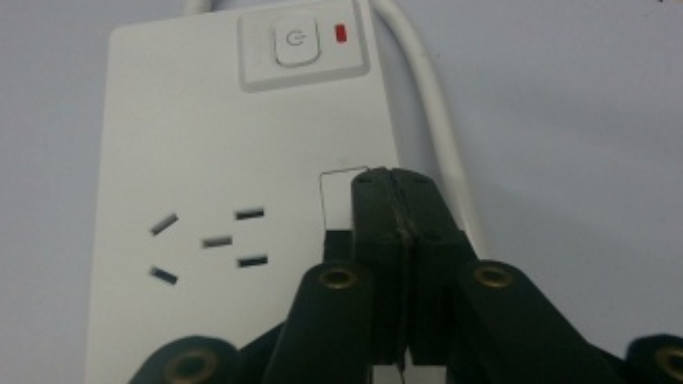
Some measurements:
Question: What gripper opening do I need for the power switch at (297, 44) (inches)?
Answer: 0.5 in

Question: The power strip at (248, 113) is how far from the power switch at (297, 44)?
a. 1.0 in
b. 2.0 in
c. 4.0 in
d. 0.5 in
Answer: a. 1.0 in

